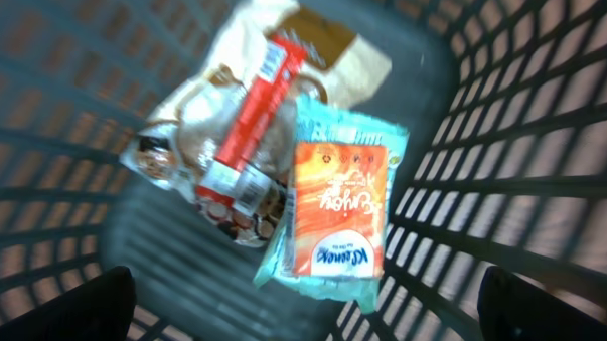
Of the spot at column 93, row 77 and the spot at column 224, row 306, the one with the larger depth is the spot at column 224, row 306.
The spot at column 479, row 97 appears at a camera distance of 0.258 meters.
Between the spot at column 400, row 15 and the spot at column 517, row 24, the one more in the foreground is the spot at column 517, row 24.
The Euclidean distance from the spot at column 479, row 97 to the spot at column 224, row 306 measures 0.291 meters.
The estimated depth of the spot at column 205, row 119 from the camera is 0.304 meters.
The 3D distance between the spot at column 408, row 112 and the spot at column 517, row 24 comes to 0.117 meters.
